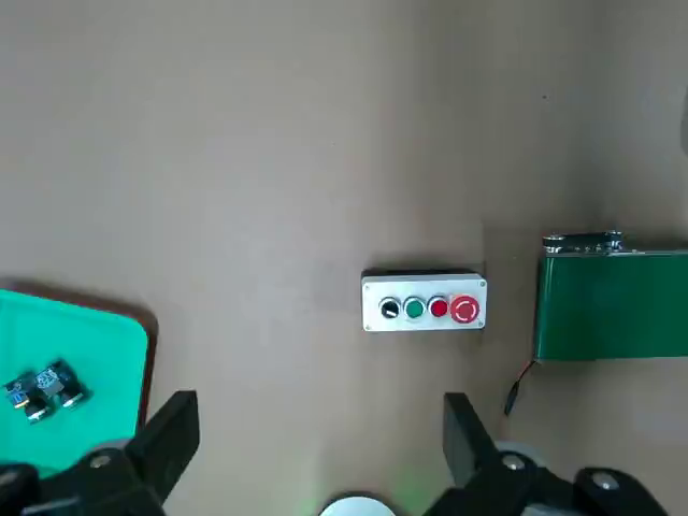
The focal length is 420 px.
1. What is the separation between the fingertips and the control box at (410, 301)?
About 420 millimeters from the control box at (410, 301).
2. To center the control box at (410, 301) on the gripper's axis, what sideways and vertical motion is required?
Shift 88 millimeters to the right and 52 millimeters down.
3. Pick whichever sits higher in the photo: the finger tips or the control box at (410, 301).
The control box at (410, 301) is higher in the photo.
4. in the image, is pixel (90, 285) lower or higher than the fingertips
Pixel (90, 285) is higher in the image.
